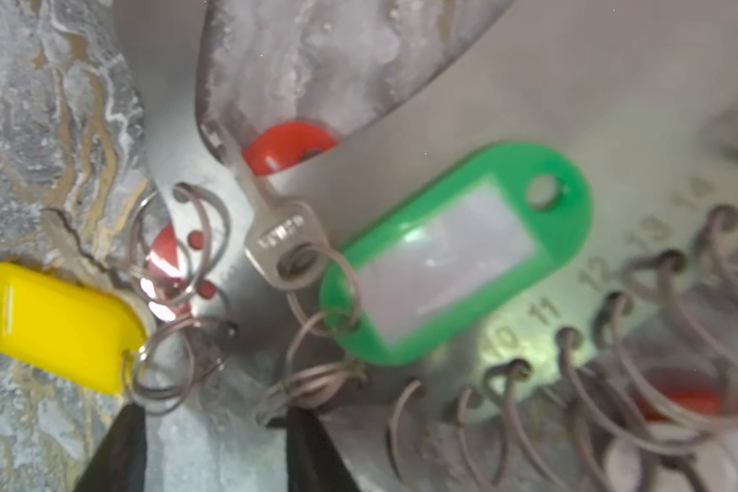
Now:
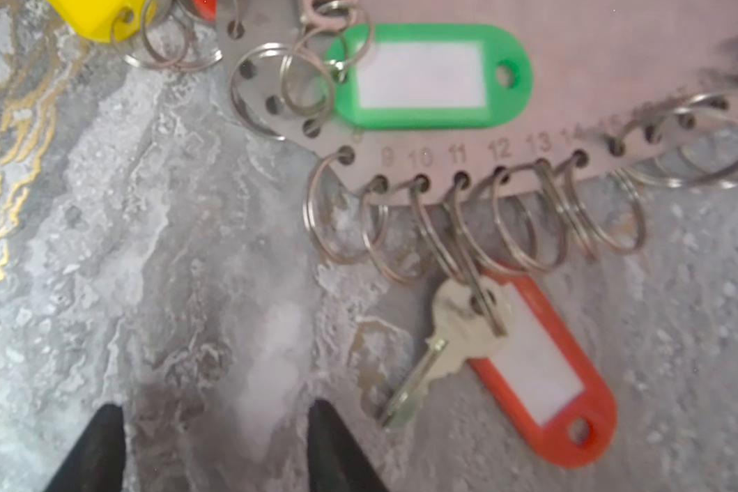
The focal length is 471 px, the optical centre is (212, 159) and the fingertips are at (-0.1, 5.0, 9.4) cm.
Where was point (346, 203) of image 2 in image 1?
[440, 435]
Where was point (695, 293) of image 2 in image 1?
out of view
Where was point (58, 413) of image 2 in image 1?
out of view
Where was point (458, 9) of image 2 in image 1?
[442, 147]
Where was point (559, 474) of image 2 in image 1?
out of view
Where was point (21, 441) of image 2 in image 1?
out of view
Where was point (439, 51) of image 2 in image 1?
[446, 219]
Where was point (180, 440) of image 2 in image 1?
out of view
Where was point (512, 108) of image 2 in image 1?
[578, 224]
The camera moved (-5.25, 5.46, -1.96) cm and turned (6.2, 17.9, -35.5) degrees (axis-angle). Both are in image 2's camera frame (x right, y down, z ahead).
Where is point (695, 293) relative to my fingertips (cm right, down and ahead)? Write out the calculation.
Same point in image 1: out of view, so can't triangulate
Depth by eye ≈ 11.2 cm
Right of the camera ≈ 11.5 cm
Down from the camera ≈ 3.0 cm
Offset = (right, down, depth) − fingertips = (11.5, 3.0, 11.2) − (-0.1, 5.0, 9.4) = (11.6, -2.0, 1.8) cm
Between the fingers? no
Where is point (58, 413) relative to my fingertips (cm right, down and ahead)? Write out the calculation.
Same point in image 1: out of view, so can't triangulate
Depth by eye ≈ 10.5 cm
Right of the camera ≈ -3.4 cm
Down from the camera ≈ 5.3 cm
Offset = (right, down, depth) − fingertips = (-3.4, 5.3, 10.5) − (-0.1, 5.0, 9.4) = (-3.3, 0.3, 1.1) cm
Between the fingers? maybe
